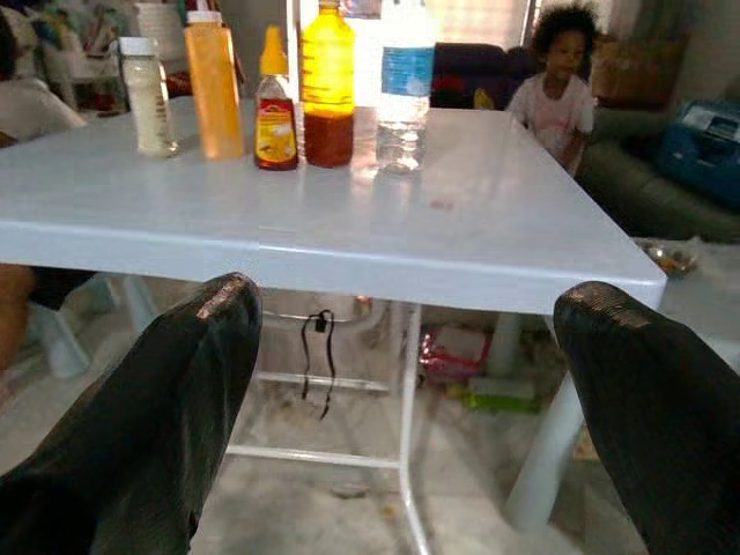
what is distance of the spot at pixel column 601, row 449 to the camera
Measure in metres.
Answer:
0.087 m.
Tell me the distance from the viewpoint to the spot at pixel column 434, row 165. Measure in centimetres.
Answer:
62.1 cm.
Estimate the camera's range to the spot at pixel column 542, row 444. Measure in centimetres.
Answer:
83.6 cm.
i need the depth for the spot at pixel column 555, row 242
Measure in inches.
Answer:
16.5 in.
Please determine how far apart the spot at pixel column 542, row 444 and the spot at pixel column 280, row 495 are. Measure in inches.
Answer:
20.7 in.
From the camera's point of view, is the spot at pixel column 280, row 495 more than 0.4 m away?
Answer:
Yes.
